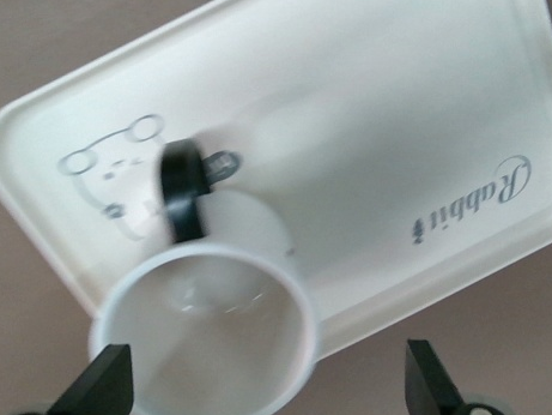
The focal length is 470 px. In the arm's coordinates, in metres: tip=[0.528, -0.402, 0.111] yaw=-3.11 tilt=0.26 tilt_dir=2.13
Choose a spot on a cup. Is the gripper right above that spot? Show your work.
Cup: at (206, 346)
Going straight down, the gripper lands at: (255, 219)
Gap right in the image ≈ -0.033 m
Gap up in the image ≈ -0.062 m
Image right, in the arm's axes = (cos(yaw), sin(yaw)) = (cos(-3.11), sin(-3.11)) = (-1.000, -0.032)
Image up, in the arm's axes = (-sin(yaw), cos(yaw)) = (0.032, -1.000)
Move = gap right · image right + gap up · image up = -0.033 · (-1.000, -0.032) + (-0.062) · (0.032, -1.000) = (0.031, 0.063) m
New position = tip + move = (0.528, -0.402) + (0.031, 0.063) = (0.559, -0.339) m
Length of the move = √(0.031² + 0.063²) = 0.070 m
Lined up (within 0.02 m)? 0.070 ≥ 0.02, so no
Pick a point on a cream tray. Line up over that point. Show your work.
Cream tray: at (417, 88)
Going straight down, the gripper lands at: (255, 219)
Gap right in the image ≈ 0.096 m
Gap up in the image ≈ 0.074 m
Image right, in the arm's axes = (cos(yaw), sin(yaw)) = (cos(-3.11), sin(-3.11)) = (-1.000, -0.032)
Image up, in the arm's axes = (-sin(yaw), cos(yaw)) = (0.032, -1.000)
Move = gap right · image right + gap up · image up = 0.096 · (-1.000, -0.032) + 0.074 · (0.032, -1.000) = (-0.094, -0.077) m
New position = tip + move = (0.528, -0.402) + (-0.094, -0.077) = (0.434, -0.479) m
Length of the move = √((-0.094)² + (-0.077)²) = 0.122 m
Lined up before the move (within 0.02 m)? 0.122 ≥ 0.02, so no
